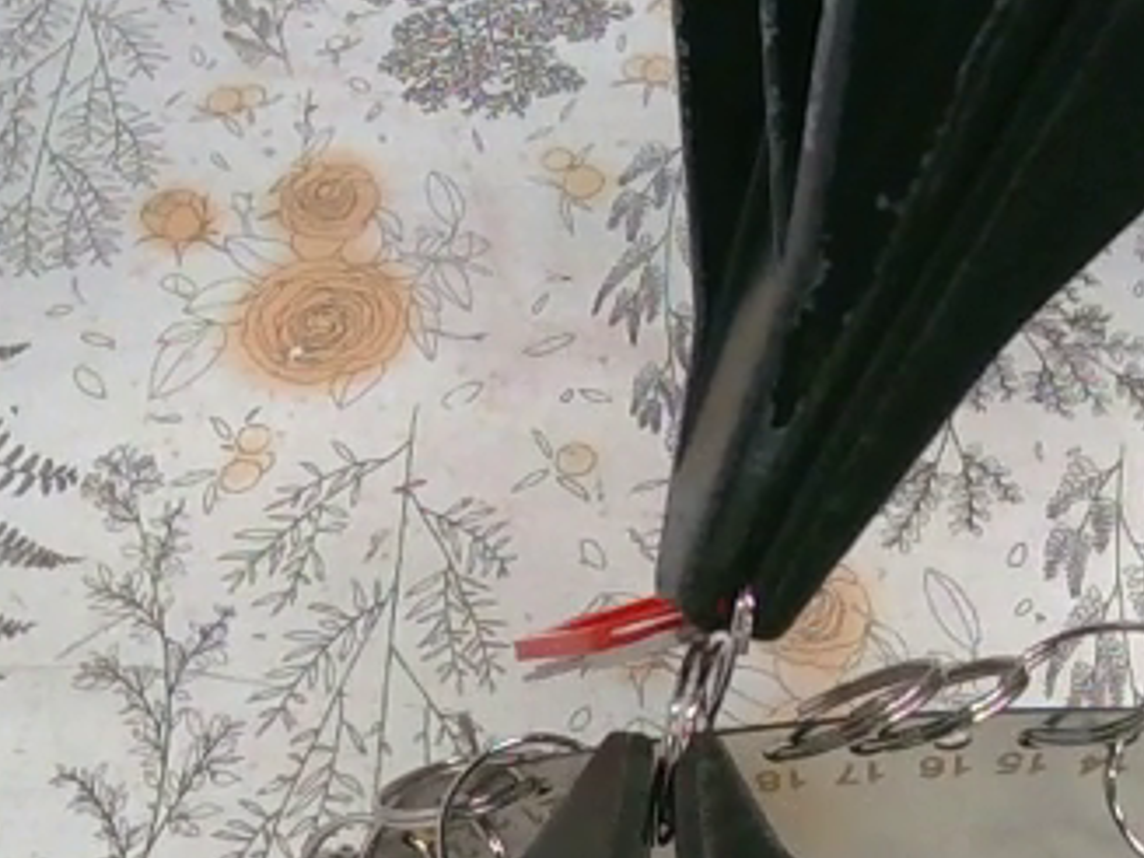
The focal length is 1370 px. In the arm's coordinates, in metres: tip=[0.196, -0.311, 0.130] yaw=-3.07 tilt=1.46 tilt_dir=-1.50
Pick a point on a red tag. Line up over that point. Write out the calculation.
Red tag: pixel (624, 625)
Going straight down, the gripper lands at: (656, 758)
Error right in the picture ≈ -0.011 m
Error up in the picture ≈ 0.086 m
Picture right, in the arm's axes = (cos(yaw), sin(yaw)) = (cos(-3.07), sin(-3.07)) = (-0.997, -0.072)
Picture up, in the arm's axes = (-sin(yaw), cos(yaw)) = (0.072, -0.997)
Move = error right × picture right + error up × picture up = -0.011 × (-0.997, -0.072) + 0.086 × (0.072, -0.997) = (0.017, -0.085) m
New position = tip + move = (0.196, -0.311) + (0.017, -0.085) = (0.213, -0.396) m
Length of the move = √(0.017² + (-0.085)²) = 0.087 m
Lined up already (within 0.02 m)? 0.087 ≥ 0.02, so no
